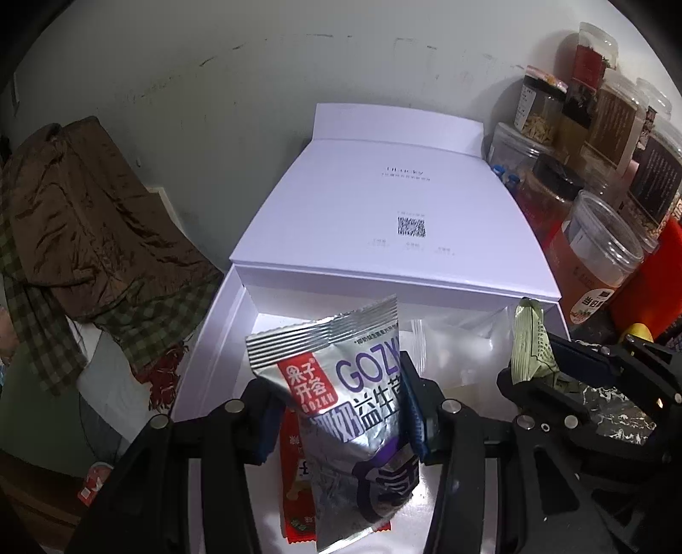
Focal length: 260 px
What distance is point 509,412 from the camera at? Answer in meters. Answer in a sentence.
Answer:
Seen from the camera, point 509,412 lies at a depth of 0.140 metres.
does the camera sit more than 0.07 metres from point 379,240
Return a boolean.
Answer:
True
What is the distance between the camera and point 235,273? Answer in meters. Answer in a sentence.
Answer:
Point 235,273 is at a depth of 0.156 metres.
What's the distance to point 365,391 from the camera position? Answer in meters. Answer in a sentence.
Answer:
In camera coordinates, point 365,391 has a depth of 0.085 metres.
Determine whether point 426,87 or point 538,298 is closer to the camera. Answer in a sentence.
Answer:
Of point 426,87 and point 538,298, the camera is closer to point 538,298.
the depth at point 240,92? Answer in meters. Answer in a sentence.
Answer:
Seen from the camera, point 240,92 lies at a depth of 0.305 metres.
